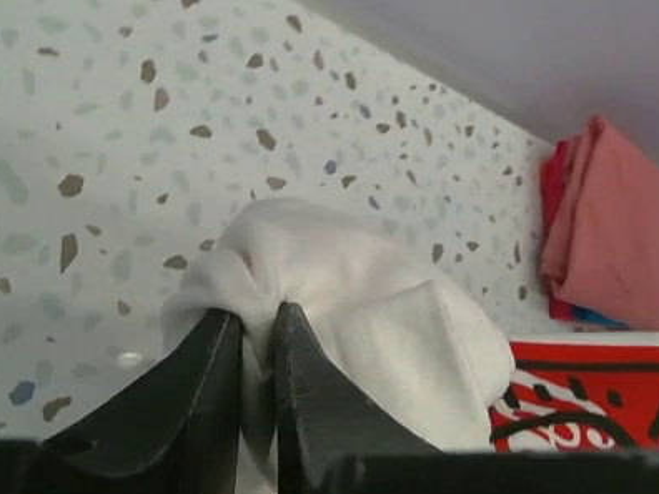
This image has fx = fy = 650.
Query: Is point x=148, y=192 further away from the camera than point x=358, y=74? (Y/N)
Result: N
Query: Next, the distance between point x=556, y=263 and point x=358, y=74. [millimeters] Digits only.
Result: 306
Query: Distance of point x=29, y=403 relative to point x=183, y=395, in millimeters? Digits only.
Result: 340
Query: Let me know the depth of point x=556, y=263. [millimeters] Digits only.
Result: 729
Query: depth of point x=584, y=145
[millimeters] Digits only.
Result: 749
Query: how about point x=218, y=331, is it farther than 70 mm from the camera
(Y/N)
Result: Y
